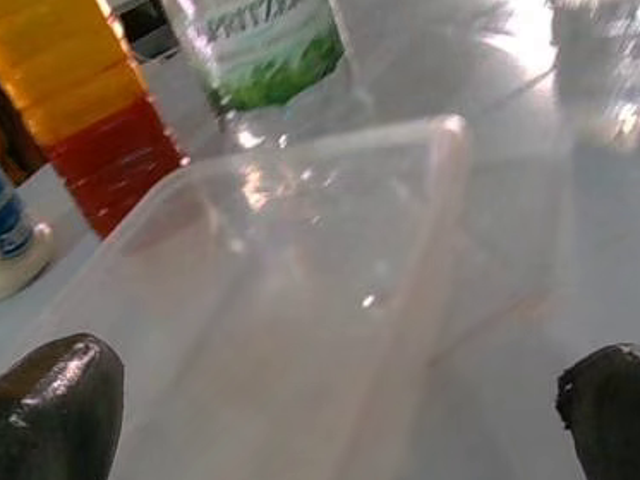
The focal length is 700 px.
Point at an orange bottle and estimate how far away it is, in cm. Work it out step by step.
Location: (33, 9)
Edge pixels: (4, 86), (113, 20)
Apparent span = √((113 - 4)² + (86 - 20)²) = 127 px
Actual span ≈ 5.5 cm
Depth = focal length × actual span / apparent span = 700 × 5.5 / 127 = 30.3 cm
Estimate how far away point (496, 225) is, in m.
0.235
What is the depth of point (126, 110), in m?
0.309
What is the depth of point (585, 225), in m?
0.219
